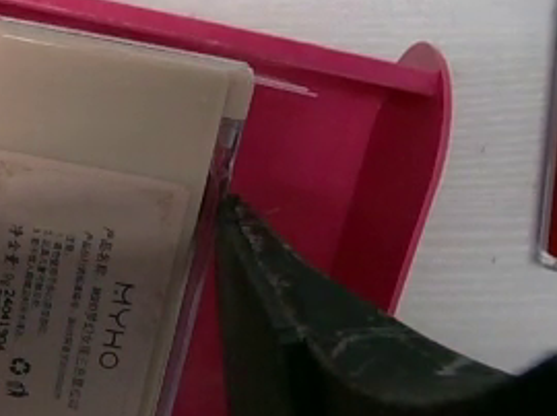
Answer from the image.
Prompt: is pixel column 194, row 225 closer than 30 cm to the camera
Response: Yes.

Prompt: Depth order question: does pixel column 31, row 351 come after pixel column 527, row 235 going away from the camera?
Response: No.

Prompt: Tell me the distance from the viewpoint to pixel column 23, row 404. Measure in cm. Leave out the unit.
Response: 14.8

Prompt: Taking depth into account, what's the distance between pixel column 1, row 54 and pixel column 527, row 235? Measure in cm. Leave out the unit.
Response: 18.4

